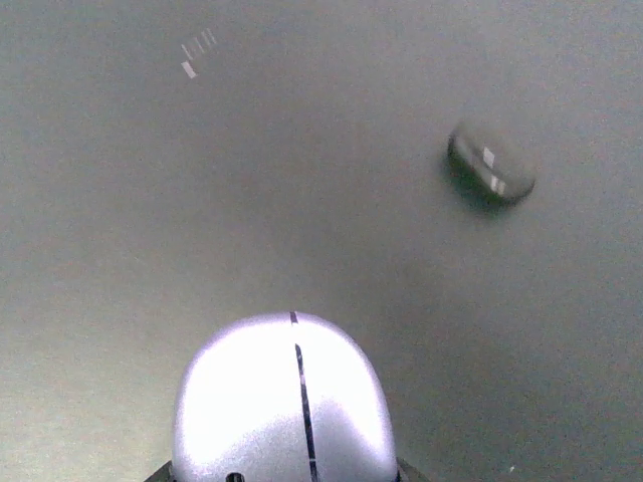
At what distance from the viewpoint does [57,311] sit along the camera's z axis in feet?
0.846

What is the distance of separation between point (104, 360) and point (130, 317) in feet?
0.095

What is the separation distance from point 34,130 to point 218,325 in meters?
0.213

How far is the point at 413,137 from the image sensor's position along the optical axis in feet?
1.092

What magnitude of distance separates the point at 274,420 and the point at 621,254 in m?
0.303

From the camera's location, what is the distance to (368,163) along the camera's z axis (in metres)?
0.321

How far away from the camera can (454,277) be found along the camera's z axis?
28.9cm

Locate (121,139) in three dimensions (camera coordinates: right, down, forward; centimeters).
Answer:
(-15.1, -7.7, 31.3)

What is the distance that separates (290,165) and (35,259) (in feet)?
0.609

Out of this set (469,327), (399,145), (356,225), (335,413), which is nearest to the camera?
(335,413)

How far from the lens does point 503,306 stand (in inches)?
11.18

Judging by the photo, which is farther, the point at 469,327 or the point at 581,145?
the point at 581,145

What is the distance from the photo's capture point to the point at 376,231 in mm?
299

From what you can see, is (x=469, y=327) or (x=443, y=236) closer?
(x=469, y=327)

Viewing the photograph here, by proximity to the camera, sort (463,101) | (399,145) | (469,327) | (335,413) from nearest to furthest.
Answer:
1. (335,413)
2. (469,327)
3. (399,145)
4. (463,101)

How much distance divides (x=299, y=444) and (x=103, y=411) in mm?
204

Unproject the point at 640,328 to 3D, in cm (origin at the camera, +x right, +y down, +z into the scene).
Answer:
(19.4, 5.4, 28.5)

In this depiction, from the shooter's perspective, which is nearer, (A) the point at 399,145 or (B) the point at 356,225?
(B) the point at 356,225

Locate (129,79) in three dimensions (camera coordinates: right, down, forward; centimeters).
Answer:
(-15.6, -13.1, 33.7)

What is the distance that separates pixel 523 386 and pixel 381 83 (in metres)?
0.238

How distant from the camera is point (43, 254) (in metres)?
0.272

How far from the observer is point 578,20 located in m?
0.396

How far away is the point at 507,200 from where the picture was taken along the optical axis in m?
0.305
